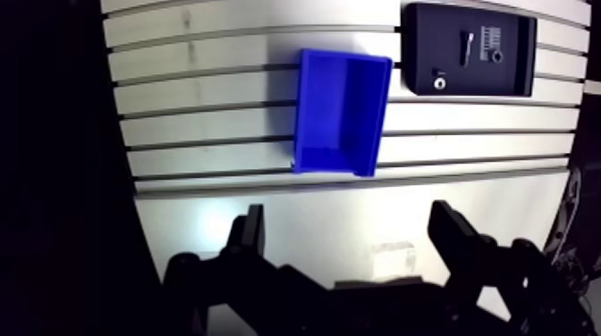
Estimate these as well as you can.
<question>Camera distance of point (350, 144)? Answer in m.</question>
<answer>about 0.476 m</answer>
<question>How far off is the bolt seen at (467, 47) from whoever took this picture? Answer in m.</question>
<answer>about 0.408 m</answer>
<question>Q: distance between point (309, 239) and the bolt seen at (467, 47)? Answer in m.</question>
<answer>about 0.377 m</answer>
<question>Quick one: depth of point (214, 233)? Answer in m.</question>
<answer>about 0.529 m</answer>
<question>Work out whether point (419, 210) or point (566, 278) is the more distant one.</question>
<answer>point (566, 278)</answer>
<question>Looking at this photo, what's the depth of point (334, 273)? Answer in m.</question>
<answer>about 0.577 m</answer>
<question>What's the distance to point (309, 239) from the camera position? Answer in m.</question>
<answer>about 0.541 m</answer>
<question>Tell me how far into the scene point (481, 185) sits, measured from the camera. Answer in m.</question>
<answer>about 0.513 m</answer>
